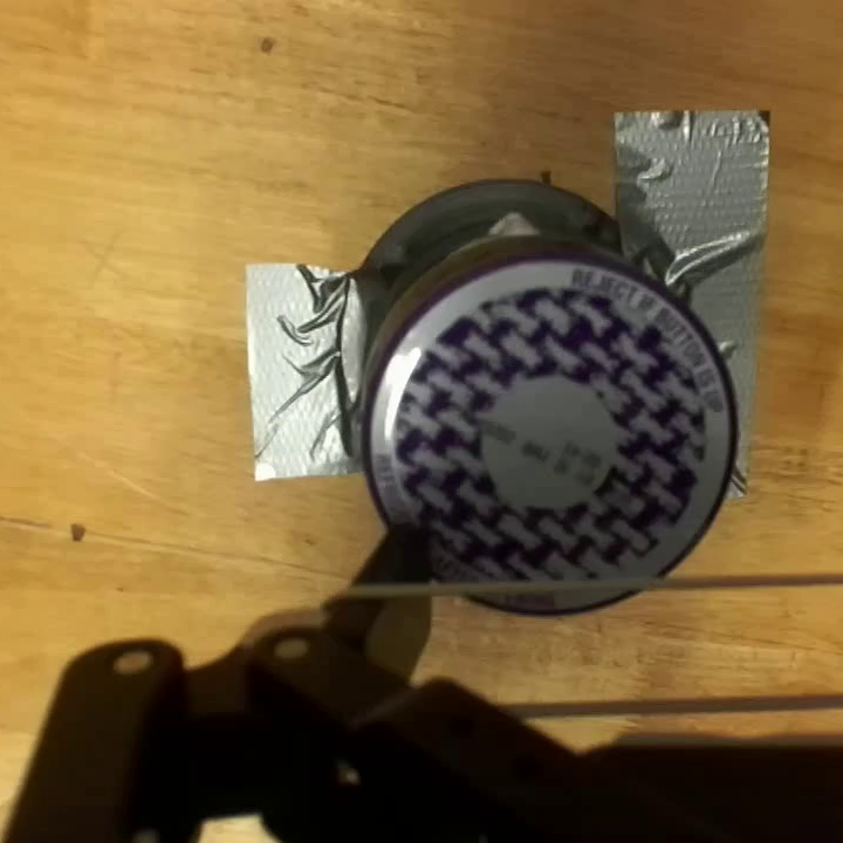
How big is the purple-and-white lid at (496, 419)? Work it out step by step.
Physical size ≈ 6.0 cm
Edge pixels: (364, 422), (734, 415)
Size in pixels = √((734 − 364)² + (422 − 415)²) = 370 px
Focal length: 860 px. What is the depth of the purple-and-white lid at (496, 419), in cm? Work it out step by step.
Depth = focal length × physical size / size in pixels = 860 × 6.0 / 370 = 13.9 cm
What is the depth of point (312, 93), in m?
0.256
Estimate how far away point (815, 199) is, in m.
0.267
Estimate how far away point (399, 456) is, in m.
0.140
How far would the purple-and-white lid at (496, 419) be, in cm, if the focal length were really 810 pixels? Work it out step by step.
Depth = focal length × physical size / size in pixels = 810 × 6.0 / 370 = 13.1 cm
